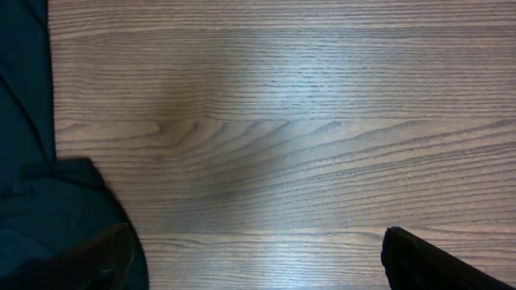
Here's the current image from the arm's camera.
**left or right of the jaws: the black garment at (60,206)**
left

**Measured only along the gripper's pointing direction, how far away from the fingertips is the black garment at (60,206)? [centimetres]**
about 13.9 cm

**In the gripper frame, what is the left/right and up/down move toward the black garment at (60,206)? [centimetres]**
left 20.3 cm / down 10.0 cm

